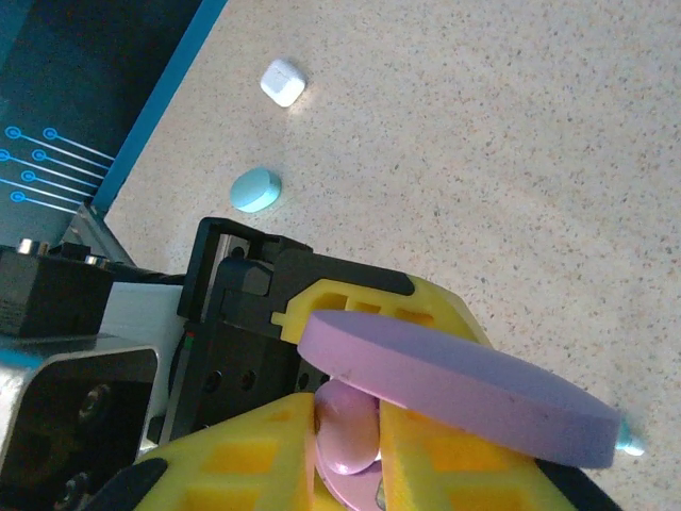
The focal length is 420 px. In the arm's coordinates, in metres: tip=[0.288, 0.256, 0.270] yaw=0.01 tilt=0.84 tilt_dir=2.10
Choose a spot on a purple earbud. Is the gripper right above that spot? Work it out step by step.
Purple earbud: pixel (346, 424)
Spot straight below the gripper: (348, 414)
Error right in the picture: about -0.001 m
Error up in the picture: about -0.002 m
Picture right, in the arm's axes = (cos(yaw), sin(yaw)) = (cos(0.01), sin(0.01)) = (1.000, 0.010)
Picture up, in the arm's axes = (-sin(yaw), cos(yaw)) = (-0.010, 1.000)
Move = error right * picture right + error up * picture up = -0.001 * (1.000, 0.010) + (-0.002) * (-0.010, 1.000) = (-0.001, -0.002) m
Goal = tip + move = (0.288, 0.256) + (-0.001, -0.002) = (0.287, 0.254) m
Length of the move = sqrt((-0.001)^2 + (-0.002)^2) = 0.002 m
Lined up (within 0.02 m)? 0.002 < 0.02, so yes
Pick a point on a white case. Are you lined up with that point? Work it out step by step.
White case: pixel (283, 82)
Spot straight below the gripper: (348, 414)
Error right in the picture: about -0.208 m
Error up in the picture: about 0.320 m
Picture right, in the arm's axes = (cos(yaw), sin(yaw)) = (cos(0.01), sin(0.01)) = (1.000, 0.010)
Picture up, in the arm's axes = (-sin(yaw), cos(yaw)) = (-0.010, 1.000)
Move = error right * picture right + error up * picture up = -0.208 * (1.000, 0.010) + 0.320 * (-0.010, 1.000) = (-0.211, 0.318) m
Goal = tip + move = (0.288, 0.256) + (-0.211, 0.318) = (0.077, 0.574) m
Length of the move = sqrt((-0.211)^2 + 0.318^2) = 0.382 m
Lined up (within 0.02 m)? 0.382 >= 0.02, so no
